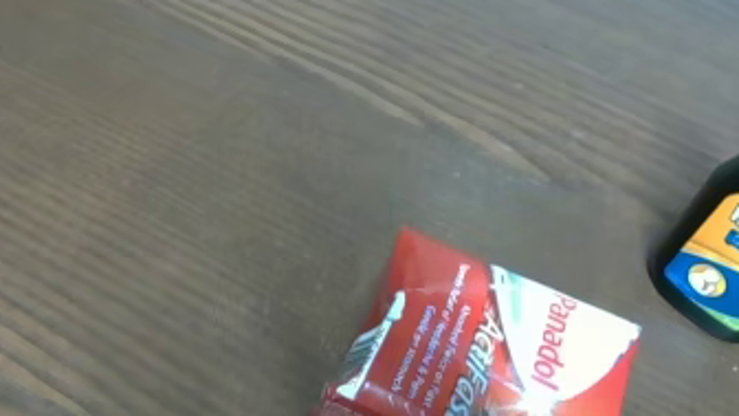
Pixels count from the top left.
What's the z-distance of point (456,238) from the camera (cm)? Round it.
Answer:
Around 28cm
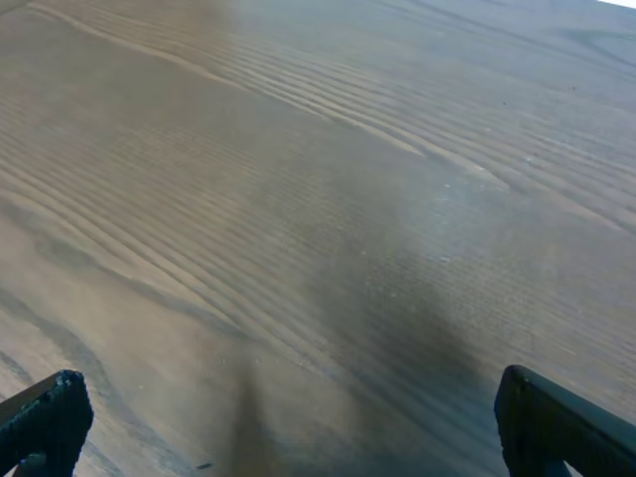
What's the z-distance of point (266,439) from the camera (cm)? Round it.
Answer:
Around 19cm
